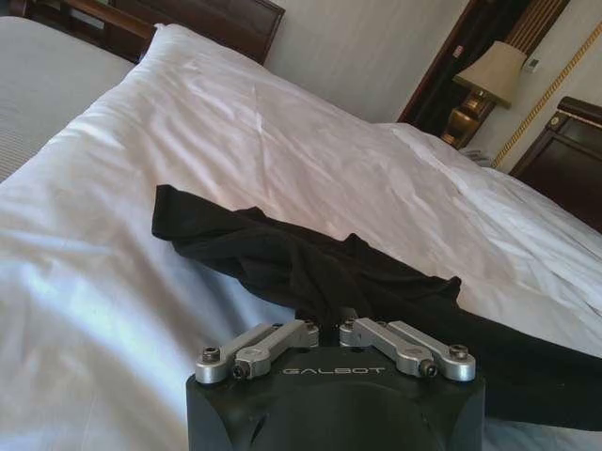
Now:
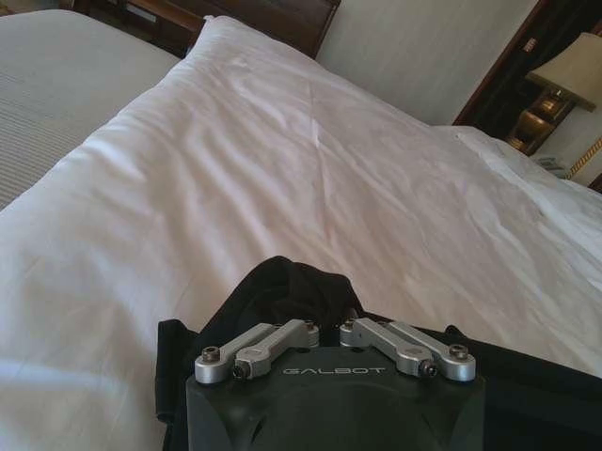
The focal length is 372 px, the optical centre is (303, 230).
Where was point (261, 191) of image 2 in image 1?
[214, 161]
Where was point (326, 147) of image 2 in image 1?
[268, 133]
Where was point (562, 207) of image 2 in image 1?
[474, 185]
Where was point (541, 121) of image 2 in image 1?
[468, 118]
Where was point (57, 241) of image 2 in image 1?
[70, 181]
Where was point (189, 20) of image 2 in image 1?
[140, 27]
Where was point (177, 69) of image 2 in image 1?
[135, 71]
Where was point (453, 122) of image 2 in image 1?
[396, 121]
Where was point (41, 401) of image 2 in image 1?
[81, 258]
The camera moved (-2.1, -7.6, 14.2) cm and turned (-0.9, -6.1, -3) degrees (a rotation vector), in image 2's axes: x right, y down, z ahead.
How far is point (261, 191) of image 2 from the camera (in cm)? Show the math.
Match in image 1: (214, 161)
Lens distortion: small
Corrected for the turn = (214, 161) rotated by (0.9, 6.1, 3) degrees = (259, 153)
Disparity in y = 153 - 191 = -38 px
Pixels from centre = 153 - 230 = -77 px
Depth = (focal length × move down - pixels from centre × move ahead) / disparity = (372 × (-7.6) - (-77) × 14.2) / (-38) = (-2827.2 - (-1093.4)) / (-38) = -1733.8 / (-38) = 45.6 cm
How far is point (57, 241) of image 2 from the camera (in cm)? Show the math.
Match in image 1: (70, 181)
Lens distortion: small
Corrected for the turn = (70, 181) rotated by (0.9, 6.1, 3) degrees = (124, 168)
Disparity in y = 168 - 241 = -73 px
Pixels from centre = 168 - 230 = -62 px
Depth = (focal length × move down - pixels from centre × move ahead) / disparity = (372 × (-7.6) - (-62) × 14.2) / (-73) = (-2827.2 - (-880.4)) / (-73) = -1946.8 / (-73) = 26.7 cm
